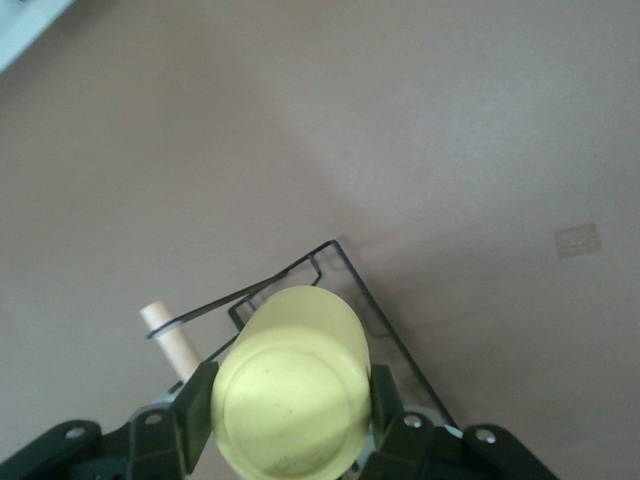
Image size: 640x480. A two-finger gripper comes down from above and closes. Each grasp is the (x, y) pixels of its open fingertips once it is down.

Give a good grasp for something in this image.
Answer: [[181, 283], [222, 340]]

